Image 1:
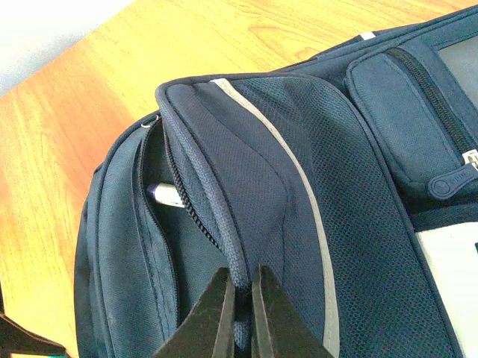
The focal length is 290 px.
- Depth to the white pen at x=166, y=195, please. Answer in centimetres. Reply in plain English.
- Roughly 19 cm.
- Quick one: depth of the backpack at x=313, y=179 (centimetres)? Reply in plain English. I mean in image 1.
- Depth: 17 cm.
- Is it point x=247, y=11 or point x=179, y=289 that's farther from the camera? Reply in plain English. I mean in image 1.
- Point x=247, y=11, it's more distant.
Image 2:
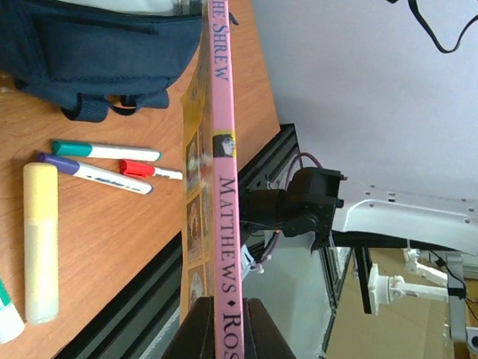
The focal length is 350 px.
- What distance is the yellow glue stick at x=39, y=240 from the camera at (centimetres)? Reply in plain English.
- 24 cm.
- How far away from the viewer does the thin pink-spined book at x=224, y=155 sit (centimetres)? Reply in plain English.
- It's roughly 8 cm from the lens.
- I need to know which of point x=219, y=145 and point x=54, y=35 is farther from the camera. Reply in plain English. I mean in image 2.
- Point x=54, y=35 sits farther back.
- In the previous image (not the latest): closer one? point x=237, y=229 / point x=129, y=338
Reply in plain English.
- Pretty sure it's point x=237, y=229.
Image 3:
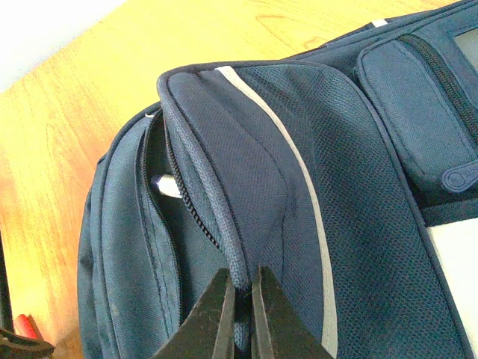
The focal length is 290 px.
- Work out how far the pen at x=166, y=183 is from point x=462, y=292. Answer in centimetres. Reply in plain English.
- 17 cm or so.
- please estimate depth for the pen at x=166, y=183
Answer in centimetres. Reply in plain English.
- The camera is 18 cm from the pen at x=166, y=183.
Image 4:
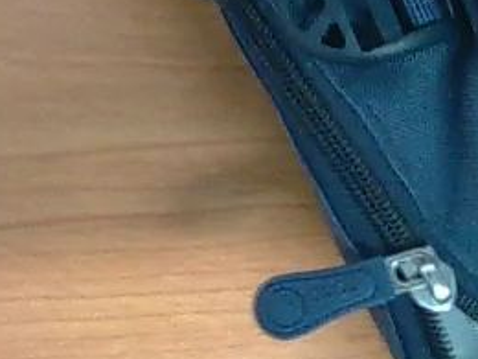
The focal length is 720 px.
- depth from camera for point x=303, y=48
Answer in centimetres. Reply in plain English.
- That's 15 cm.
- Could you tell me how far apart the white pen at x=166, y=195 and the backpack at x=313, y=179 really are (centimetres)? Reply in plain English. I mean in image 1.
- About 9 cm apart.
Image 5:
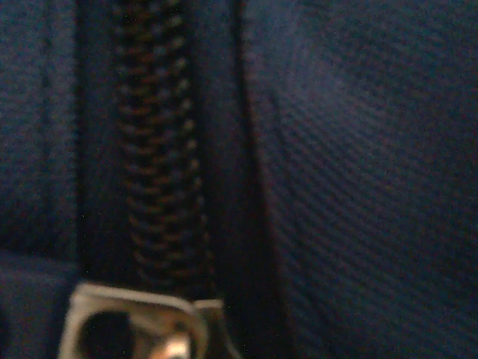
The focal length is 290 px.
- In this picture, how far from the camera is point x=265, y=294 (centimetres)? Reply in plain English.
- Estimated at 7 cm.
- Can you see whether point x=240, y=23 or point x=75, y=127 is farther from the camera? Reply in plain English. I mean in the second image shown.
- The farther one is point x=240, y=23.
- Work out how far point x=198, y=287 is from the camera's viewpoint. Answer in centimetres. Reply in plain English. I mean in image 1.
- Roughly 19 cm from the viewpoint.
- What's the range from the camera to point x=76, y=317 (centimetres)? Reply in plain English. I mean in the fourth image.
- Estimated at 18 cm.
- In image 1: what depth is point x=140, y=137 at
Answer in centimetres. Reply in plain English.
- I'd say 19 cm.
